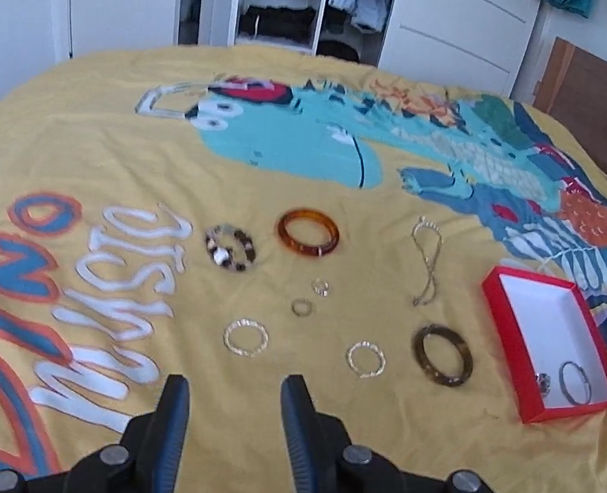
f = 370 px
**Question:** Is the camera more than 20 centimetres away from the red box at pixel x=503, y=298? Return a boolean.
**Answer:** true

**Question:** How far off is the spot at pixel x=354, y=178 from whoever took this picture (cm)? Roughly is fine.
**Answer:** about 59 centimetres

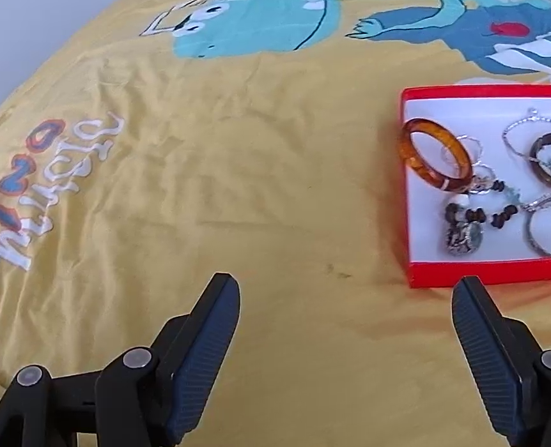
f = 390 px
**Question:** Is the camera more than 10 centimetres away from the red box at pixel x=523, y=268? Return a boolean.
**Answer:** true

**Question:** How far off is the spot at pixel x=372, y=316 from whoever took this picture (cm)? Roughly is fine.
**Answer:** about 27 centimetres

